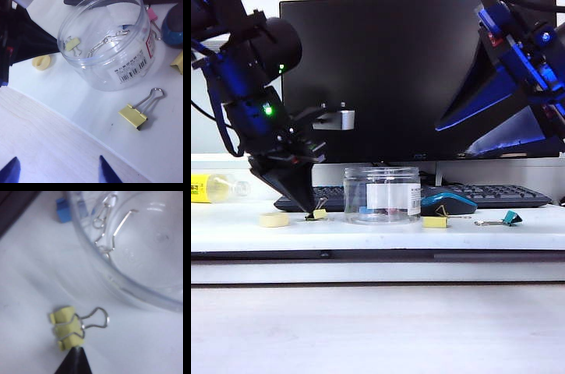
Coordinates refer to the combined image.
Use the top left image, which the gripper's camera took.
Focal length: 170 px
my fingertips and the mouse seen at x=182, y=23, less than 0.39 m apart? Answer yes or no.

Yes

